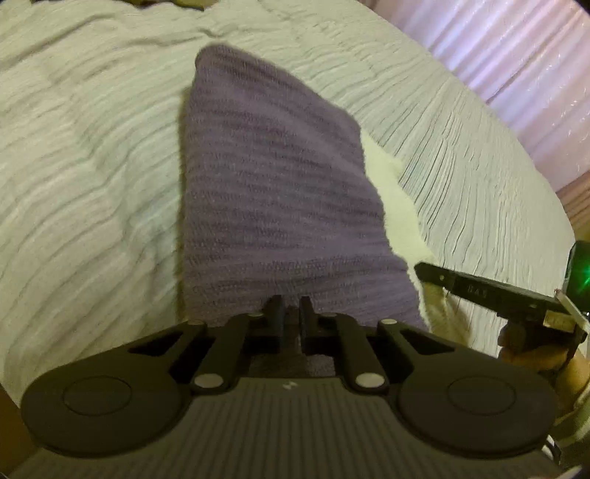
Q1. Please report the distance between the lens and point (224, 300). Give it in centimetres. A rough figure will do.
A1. approx. 15 centimetres

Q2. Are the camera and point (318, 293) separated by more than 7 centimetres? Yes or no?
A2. yes

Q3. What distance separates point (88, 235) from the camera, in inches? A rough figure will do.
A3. approx. 6 inches

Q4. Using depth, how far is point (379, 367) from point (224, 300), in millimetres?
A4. approx. 103 millimetres

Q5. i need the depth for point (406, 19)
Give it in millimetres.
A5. approx. 1094 millimetres

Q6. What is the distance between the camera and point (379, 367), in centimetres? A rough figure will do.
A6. approx. 7 centimetres

